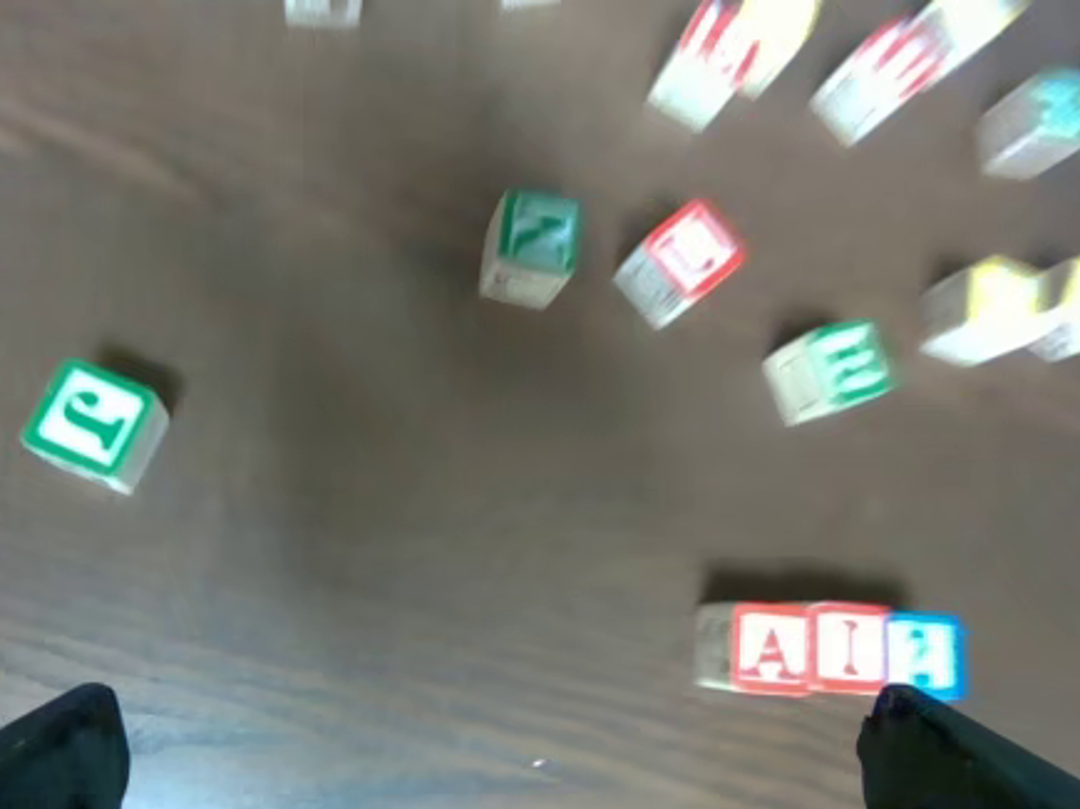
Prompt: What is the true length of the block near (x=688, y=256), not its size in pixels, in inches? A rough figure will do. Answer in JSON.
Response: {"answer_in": 2}

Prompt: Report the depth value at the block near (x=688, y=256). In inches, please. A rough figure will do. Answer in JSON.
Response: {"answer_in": 12}

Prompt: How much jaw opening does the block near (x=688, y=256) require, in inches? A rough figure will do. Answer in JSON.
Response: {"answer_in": 1}

